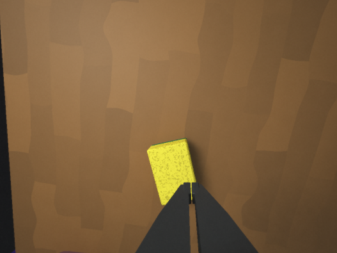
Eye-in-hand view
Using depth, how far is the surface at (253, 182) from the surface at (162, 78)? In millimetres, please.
227 millimetres
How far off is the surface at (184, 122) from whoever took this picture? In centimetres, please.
29.3 centimetres
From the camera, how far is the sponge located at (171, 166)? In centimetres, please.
27.1 centimetres
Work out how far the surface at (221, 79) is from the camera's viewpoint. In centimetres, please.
27.7 centimetres
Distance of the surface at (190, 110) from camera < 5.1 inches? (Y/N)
N
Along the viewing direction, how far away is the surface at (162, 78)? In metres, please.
0.287 metres
